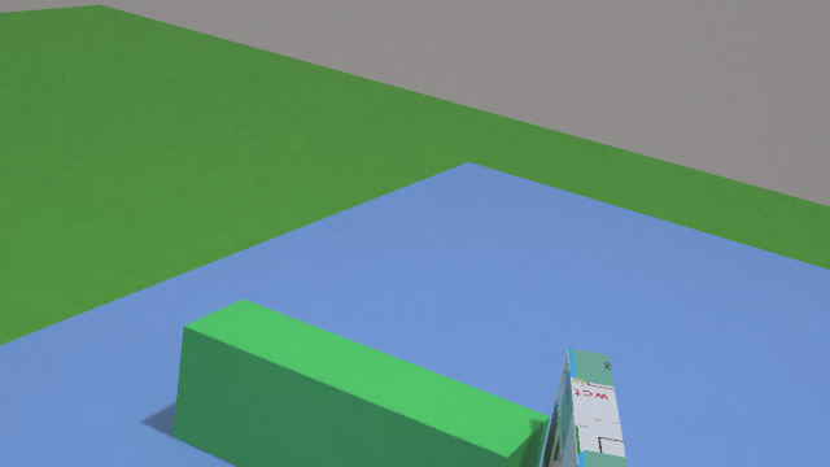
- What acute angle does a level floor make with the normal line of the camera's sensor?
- 19 deg
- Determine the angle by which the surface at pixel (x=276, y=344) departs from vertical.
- 90 deg
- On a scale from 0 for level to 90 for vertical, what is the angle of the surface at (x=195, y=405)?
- 90 deg
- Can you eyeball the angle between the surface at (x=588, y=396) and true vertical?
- 90 deg
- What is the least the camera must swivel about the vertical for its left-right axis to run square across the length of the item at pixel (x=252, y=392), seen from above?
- 65 deg
